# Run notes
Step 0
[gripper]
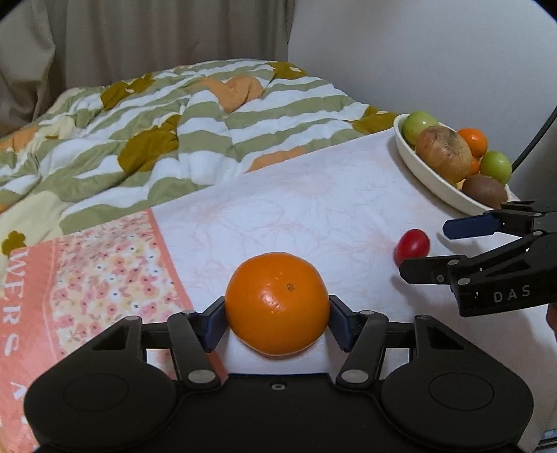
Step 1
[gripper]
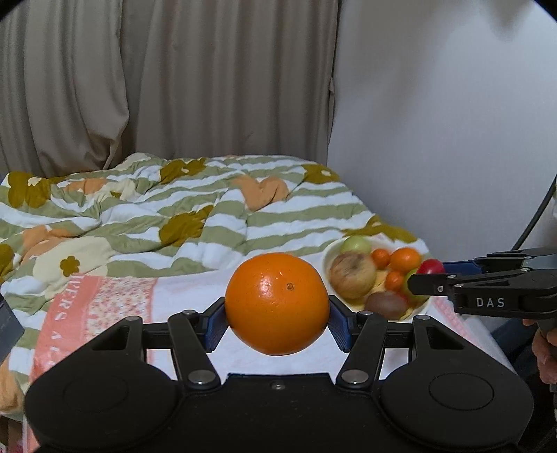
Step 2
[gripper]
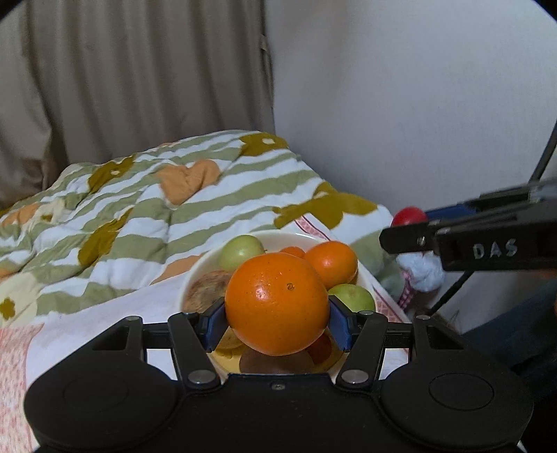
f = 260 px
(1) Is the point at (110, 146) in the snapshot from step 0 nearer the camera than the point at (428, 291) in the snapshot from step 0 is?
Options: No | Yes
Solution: No
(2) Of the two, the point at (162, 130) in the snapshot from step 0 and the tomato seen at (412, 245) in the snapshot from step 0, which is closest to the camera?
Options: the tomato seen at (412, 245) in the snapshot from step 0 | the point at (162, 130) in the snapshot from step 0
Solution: the tomato seen at (412, 245) in the snapshot from step 0
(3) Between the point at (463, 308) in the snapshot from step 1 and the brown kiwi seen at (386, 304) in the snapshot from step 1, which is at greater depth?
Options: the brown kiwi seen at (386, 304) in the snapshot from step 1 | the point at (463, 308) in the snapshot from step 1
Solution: the brown kiwi seen at (386, 304) in the snapshot from step 1
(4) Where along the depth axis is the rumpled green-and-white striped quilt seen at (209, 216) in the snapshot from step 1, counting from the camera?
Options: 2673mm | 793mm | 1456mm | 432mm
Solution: 793mm
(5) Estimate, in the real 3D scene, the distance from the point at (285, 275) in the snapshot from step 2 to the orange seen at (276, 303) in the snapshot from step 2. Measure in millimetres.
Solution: 15mm.
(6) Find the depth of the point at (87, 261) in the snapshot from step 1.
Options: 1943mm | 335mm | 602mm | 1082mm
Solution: 602mm
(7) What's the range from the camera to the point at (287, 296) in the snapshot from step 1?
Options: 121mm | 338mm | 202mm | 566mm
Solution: 121mm
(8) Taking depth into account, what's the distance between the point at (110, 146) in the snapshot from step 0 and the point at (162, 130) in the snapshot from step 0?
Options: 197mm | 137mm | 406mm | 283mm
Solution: 137mm
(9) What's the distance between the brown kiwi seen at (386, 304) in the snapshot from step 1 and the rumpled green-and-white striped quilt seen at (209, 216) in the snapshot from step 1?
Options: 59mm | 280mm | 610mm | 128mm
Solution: 610mm
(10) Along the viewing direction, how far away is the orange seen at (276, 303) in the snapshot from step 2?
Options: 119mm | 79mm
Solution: 119mm
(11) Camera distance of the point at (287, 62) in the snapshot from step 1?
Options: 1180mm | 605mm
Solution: 1180mm
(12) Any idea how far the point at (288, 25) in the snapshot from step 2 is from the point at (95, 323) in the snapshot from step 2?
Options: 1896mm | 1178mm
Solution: 1178mm
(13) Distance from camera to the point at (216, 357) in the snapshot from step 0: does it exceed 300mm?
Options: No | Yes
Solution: No
